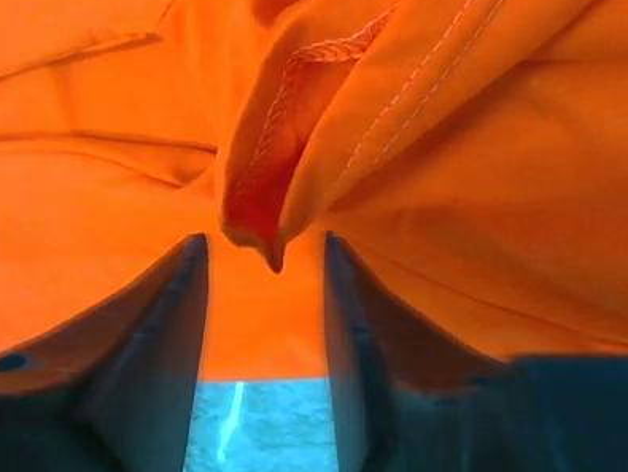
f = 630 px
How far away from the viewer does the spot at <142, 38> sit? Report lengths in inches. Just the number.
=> 7.4
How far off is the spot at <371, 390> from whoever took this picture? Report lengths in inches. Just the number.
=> 2.9
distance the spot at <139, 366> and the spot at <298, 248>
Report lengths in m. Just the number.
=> 0.104
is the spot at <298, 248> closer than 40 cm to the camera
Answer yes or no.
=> Yes
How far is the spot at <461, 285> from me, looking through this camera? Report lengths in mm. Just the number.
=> 171
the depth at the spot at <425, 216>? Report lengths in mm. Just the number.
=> 171
